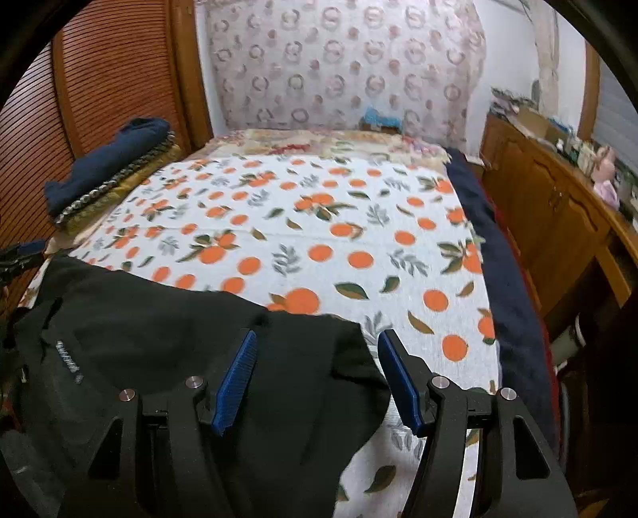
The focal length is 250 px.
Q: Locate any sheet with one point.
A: (319, 223)
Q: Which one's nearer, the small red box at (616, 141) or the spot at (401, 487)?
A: Small red box not found.
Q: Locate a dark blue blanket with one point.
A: (499, 247)
